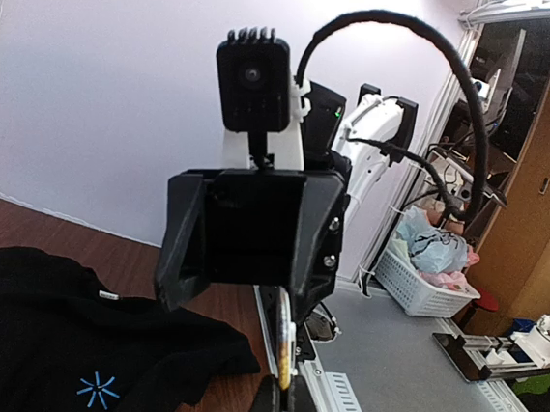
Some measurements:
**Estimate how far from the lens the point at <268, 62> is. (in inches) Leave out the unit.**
6.0

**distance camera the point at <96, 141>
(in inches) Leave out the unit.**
22.9

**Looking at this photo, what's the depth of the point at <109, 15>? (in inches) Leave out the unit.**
20.0

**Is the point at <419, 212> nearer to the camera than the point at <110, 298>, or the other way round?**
point at <110, 298>

